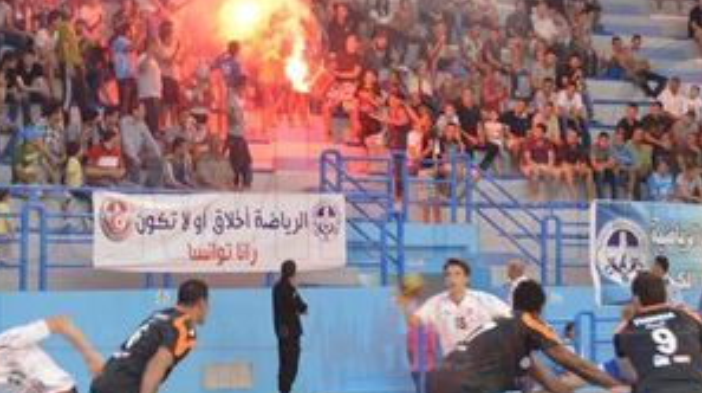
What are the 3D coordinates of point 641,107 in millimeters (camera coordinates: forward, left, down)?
(41661, -5516, -1684)

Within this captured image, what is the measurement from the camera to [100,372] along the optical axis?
52.8 ft

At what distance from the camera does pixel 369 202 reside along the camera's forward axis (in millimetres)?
34241

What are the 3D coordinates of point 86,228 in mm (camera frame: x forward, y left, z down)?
(30800, 3672, 444)

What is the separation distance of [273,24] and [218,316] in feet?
26.9

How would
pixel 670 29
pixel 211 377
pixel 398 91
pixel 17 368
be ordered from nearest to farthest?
pixel 17 368 → pixel 211 377 → pixel 398 91 → pixel 670 29

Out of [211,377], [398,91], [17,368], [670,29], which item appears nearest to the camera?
[17,368]

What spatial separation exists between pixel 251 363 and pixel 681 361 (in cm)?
1822

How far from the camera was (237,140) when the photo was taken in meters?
33.7

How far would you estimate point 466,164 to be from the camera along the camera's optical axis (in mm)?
34992

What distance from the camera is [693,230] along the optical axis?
35814 mm

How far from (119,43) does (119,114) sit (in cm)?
137

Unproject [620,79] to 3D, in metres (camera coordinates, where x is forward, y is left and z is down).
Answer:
(42.68, -5.23, -2.28)

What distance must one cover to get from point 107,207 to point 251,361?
135 inches

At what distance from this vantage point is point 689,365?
13.8m

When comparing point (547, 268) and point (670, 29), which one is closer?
point (547, 268)

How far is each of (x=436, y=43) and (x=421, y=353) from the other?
9.33 meters

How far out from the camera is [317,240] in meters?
31.6

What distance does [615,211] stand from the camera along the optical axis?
3488 centimetres

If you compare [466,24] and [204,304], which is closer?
[204,304]

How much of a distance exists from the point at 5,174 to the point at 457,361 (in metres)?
17.3

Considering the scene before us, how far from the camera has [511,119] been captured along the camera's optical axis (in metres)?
38.0

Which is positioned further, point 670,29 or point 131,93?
point 670,29
